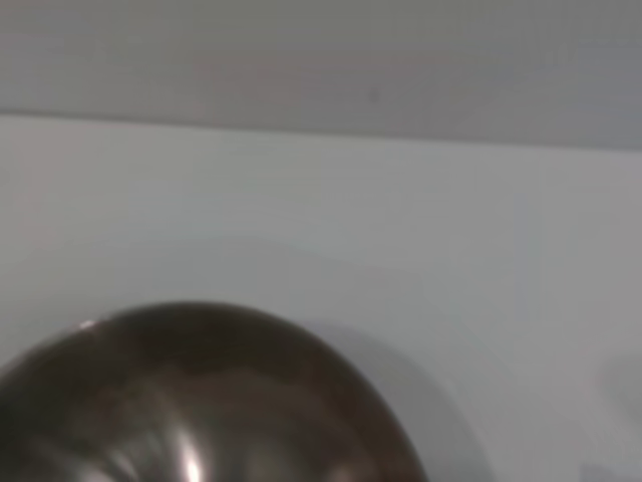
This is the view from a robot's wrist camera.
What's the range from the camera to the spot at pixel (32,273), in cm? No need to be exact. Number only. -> 39
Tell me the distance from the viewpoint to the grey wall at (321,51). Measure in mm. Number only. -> 403
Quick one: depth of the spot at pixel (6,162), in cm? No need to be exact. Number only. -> 46
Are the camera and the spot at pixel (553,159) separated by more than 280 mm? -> Yes.
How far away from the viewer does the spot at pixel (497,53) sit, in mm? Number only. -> 393
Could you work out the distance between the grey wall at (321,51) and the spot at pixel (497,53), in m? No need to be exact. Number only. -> 0.11
